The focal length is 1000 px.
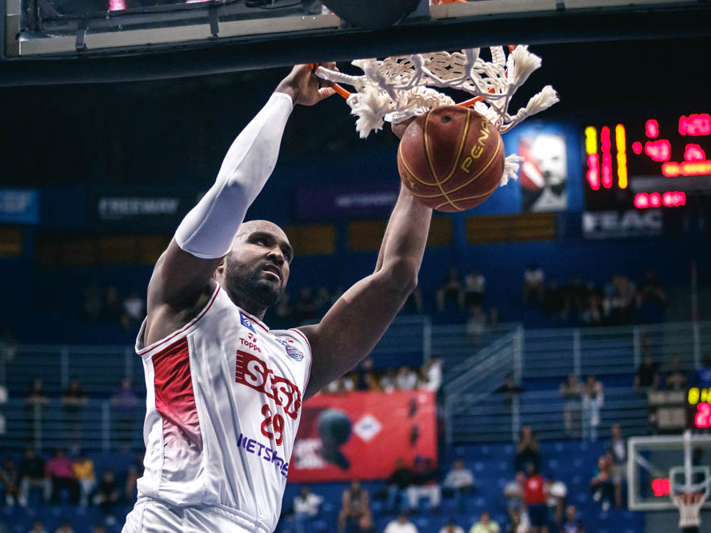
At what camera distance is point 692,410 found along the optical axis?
12.9 meters

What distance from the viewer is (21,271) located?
21.6m

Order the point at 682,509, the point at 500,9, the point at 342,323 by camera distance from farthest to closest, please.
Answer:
1. the point at 682,509
2. the point at 342,323
3. the point at 500,9

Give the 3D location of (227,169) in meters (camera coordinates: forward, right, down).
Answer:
(2.77, -0.36, -0.27)

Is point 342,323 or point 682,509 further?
point 682,509

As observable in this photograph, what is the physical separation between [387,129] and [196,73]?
44.2 inches

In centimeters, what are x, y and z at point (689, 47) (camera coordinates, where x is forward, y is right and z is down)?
(1759, 588, -386)

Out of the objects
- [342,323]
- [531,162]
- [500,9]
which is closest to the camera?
[500,9]

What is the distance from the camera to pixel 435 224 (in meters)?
21.8

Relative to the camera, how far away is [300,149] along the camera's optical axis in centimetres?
2231

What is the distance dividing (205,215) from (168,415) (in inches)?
26.2

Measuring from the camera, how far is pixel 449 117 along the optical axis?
349 cm

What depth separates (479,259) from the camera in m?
21.4

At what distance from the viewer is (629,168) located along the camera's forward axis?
1174 centimetres

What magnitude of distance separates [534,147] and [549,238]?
145 inches

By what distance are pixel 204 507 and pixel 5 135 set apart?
20.5 metres

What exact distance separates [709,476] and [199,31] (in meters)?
10.6

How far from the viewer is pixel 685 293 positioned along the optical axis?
63.3 ft

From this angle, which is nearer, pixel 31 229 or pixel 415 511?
pixel 415 511

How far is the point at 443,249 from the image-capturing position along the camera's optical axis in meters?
21.6

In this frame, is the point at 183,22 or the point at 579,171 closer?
the point at 183,22

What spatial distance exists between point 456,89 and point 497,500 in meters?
12.3

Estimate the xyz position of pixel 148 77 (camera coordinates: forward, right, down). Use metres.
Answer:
(3.09, -0.64, -0.59)
